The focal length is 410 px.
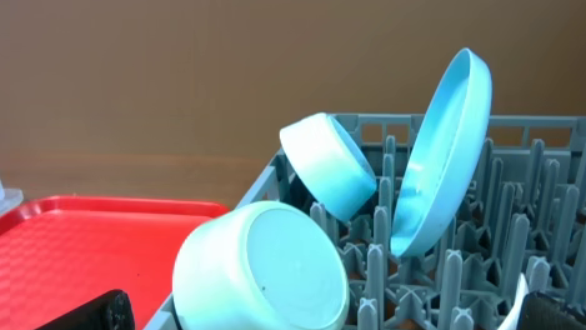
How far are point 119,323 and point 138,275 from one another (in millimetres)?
349

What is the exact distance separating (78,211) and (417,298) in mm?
444

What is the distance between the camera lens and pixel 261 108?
0.64 metres

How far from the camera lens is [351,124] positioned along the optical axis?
51.2 cm

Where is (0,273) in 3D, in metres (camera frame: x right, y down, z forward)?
(-0.300, 0.111, 0.441)

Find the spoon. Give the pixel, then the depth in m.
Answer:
(505, 326), 0.233 m

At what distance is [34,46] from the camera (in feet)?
2.26

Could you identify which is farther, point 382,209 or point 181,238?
point 181,238

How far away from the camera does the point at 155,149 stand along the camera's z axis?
71.7 cm

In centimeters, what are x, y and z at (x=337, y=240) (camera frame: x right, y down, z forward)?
(4.7, 7.7, 41.0)

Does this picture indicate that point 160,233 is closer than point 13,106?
Yes

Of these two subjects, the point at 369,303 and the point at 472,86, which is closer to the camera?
the point at 369,303

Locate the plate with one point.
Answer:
(442, 153)

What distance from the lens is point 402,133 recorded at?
50.4 centimetres

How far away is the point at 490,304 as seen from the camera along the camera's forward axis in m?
0.31

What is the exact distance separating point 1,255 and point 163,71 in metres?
0.33

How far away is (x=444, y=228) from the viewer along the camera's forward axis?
27.3 centimetres

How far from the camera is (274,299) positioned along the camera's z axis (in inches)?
8.76

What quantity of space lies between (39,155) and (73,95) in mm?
138
